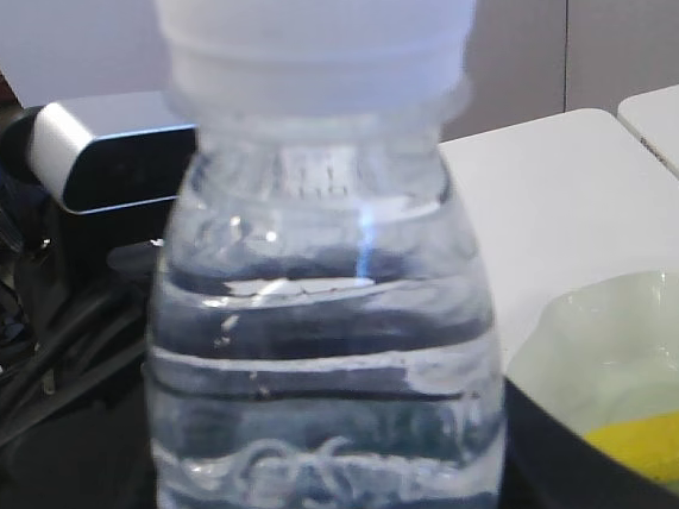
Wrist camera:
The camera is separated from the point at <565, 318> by 460 mm.
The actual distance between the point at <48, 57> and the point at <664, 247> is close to 1078 mm.
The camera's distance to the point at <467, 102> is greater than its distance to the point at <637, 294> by 814 mm.
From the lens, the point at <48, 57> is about 1094 mm away.
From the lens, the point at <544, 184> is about 660 mm away.
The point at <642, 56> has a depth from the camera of 1185 mm.
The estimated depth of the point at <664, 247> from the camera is 555 mm.
